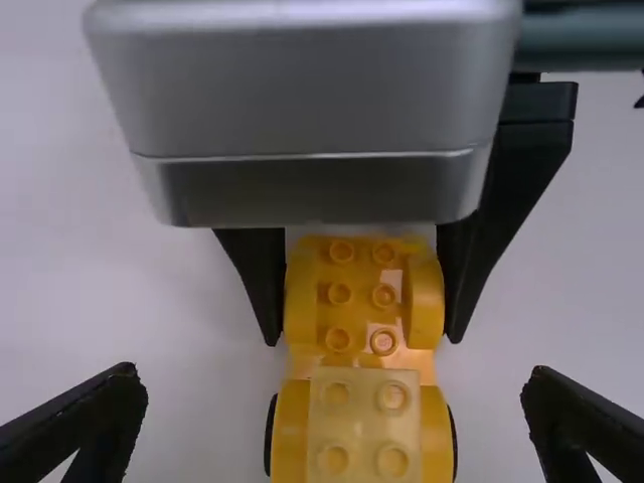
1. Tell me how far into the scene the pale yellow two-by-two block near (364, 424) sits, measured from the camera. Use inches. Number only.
4.4
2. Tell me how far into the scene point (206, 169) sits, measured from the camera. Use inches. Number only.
1.9
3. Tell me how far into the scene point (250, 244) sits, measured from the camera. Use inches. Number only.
4.7
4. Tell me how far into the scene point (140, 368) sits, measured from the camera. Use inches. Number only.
6.1
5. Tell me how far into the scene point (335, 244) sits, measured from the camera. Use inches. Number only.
5.8
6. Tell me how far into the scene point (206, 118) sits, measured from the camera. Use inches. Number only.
1.7
